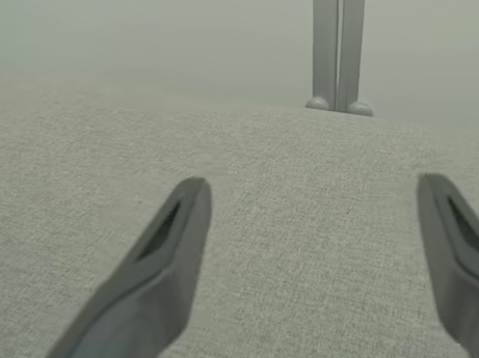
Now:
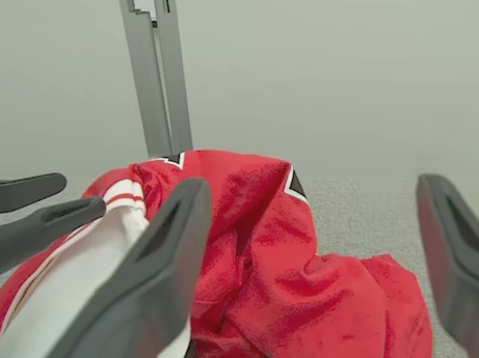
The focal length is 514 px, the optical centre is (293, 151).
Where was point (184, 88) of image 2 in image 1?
[361, 33]
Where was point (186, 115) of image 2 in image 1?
[357, 61]
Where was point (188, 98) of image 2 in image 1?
[363, 43]
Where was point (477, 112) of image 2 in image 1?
out of view
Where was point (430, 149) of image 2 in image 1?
out of view
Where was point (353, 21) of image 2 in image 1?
out of view
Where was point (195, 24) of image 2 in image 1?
out of view
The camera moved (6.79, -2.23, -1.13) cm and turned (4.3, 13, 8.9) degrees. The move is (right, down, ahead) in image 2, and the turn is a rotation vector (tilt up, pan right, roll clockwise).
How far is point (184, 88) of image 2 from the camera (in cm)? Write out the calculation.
In image 1: (361, 33)
Lens distortion: small
Without the rotation = (361, 33) rotated by (-4.3, -13, -8.9) degrees = (228, 73)
Disparity in x = 228 - 184 = 44 px
Pixels from centre = 228 - 293 = -65 px
Depth = (focal length * move right - pixels from centre * move ahead) / disparity = (514 * 6.79 - (-65) * (-1.13)) / 44 = (3490.06 - 73.45) / 44 = 3416.61 / 44 = 77.7 cm
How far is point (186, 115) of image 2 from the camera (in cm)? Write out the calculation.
In image 1: (357, 61)
Lens distortion: small
Without the rotation = (357, 61) rotated by (-4.3, -13, -8.9) degrees = (229, 101)
Disparity in x = 229 - 186 = 43 px
Pixels from centre = 229 - 293 = -64 px
Depth = (focal length * move right - pixels from centre * move ahead) / disparity = (514 * 6.79 - (-64) * (-1.13)) / 43 = (3490.06 - 72.32) / 43 = 3417.74 / 43 = 79.5 cm
